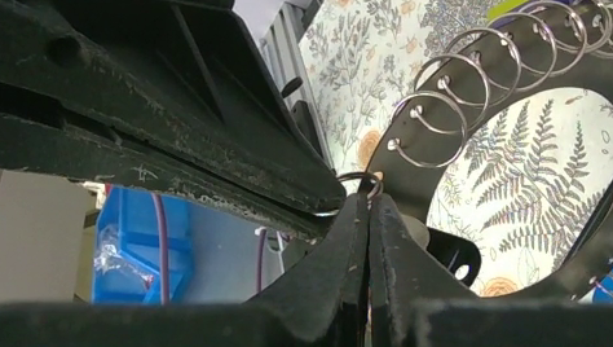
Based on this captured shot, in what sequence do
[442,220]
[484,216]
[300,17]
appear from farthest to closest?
1. [300,17]
2. [442,220]
3. [484,216]

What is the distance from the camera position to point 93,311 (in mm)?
36

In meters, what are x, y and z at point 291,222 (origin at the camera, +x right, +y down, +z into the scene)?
(-0.004, 0.013, 0.157)

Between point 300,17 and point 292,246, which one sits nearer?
point 292,246

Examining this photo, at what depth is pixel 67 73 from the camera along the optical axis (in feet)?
0.469

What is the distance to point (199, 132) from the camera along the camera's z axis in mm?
150

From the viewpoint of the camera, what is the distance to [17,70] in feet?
0.462

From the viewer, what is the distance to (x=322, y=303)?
0.077 meters

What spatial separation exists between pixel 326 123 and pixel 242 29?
434 millimetres

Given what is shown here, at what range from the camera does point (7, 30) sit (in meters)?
0.136

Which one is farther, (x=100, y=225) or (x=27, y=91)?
(x=100, y=225)

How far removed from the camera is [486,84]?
0.147 m

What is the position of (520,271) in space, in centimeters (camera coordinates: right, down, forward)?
(13.7, 6.2, 34.8)

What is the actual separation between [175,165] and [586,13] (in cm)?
12.0

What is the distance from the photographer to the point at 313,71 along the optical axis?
2.228 ft

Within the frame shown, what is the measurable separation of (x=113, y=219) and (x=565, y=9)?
98.0 cm

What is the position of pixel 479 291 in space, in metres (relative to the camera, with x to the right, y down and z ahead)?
(0.118, 0.080, 0.376)

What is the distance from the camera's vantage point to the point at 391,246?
101 millimetres

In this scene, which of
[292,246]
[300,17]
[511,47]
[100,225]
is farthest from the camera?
[100,225]

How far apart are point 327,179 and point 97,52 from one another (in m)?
0.069

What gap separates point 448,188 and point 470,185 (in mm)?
24

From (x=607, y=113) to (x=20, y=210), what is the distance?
8.211 ft

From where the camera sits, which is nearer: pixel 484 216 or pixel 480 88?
pixel 480 88
